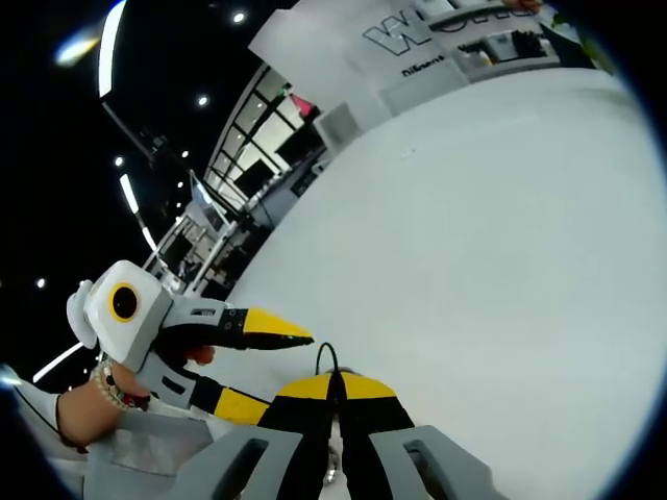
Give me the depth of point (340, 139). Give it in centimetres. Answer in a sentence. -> In camera coordinates, point (340, 139) has a depth of 151.2 centimetres.
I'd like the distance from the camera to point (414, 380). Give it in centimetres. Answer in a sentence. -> The distance between the lens and point (414, 380) is 12.5 centimetres.
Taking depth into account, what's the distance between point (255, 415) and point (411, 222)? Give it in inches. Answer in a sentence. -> The vector from point (255, 415) to point (411, 222) has a length of 9.3 inches.
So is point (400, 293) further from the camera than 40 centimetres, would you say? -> no
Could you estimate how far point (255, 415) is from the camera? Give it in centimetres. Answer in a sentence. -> Measured from the camera, point (255, 415) is 9.9 centimetres away.
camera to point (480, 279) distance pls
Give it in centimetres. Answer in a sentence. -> The distance between the lens and point (480, 279) is 13.8 centimetres.
